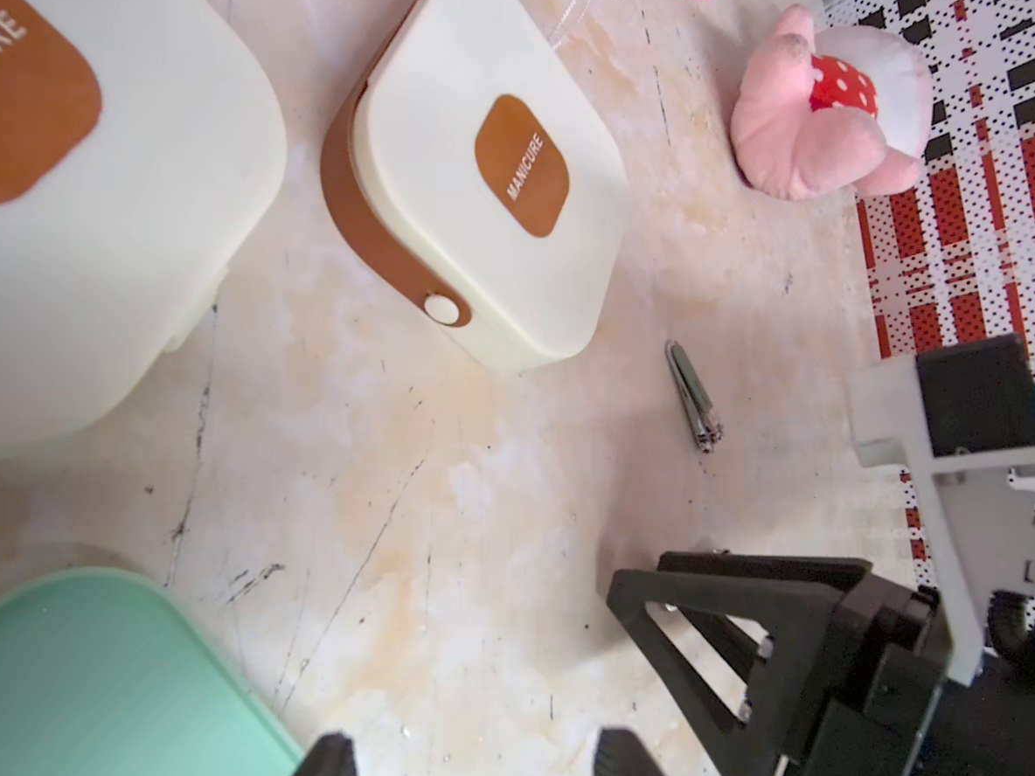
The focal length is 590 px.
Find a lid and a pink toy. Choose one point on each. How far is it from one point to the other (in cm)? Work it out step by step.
Lid: at (490, 175), depth ~ 18.7 cm
Pink toy: at (834, 94), depth ~ 34.4 cm
Offset across the image ~ 23.2 cm
Depth offset = 34.4 - 18.7 = 15.7 cm
Straight-line distance = sqrt(offset across the image**2 + depth offset**2) = sqrt(23.2**2 + 15.7**2) = 28.0 cm
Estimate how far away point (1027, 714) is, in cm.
16.1
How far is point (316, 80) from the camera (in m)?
0.180
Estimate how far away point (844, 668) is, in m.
0.170
